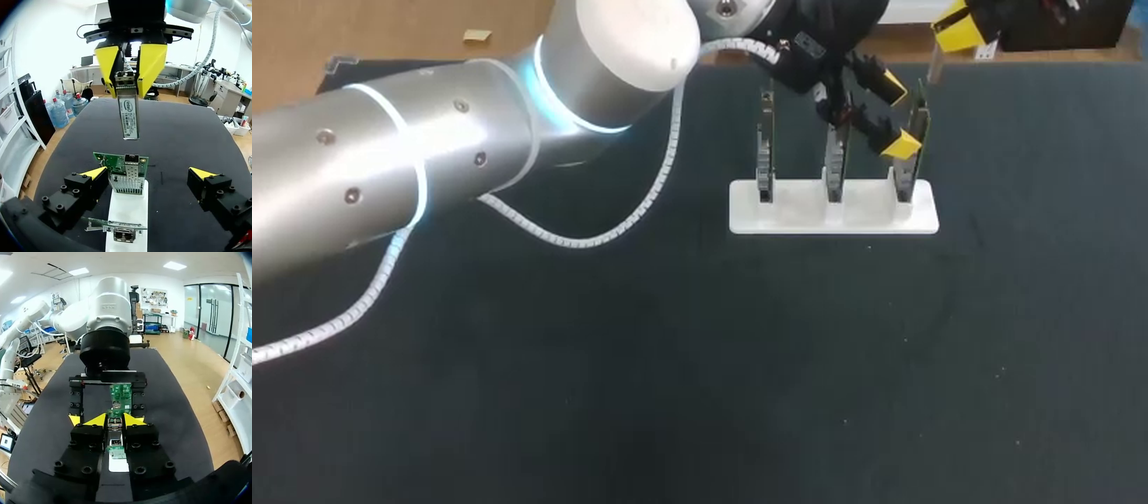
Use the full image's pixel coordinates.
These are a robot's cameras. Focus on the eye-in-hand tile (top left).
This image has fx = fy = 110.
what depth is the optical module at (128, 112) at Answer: It's roughly 4.0 in from the lens.
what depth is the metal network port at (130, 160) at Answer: It's roughly 4.6 in from the lens.
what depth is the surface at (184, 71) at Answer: It's roughly 82.1 in from the lens.
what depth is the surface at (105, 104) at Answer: It's roughly 21.0 in from the lens.
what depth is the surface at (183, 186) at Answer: It's roughly 8.3 in from the lens.
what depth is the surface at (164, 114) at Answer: It's roughly 17.7 in from the lens.
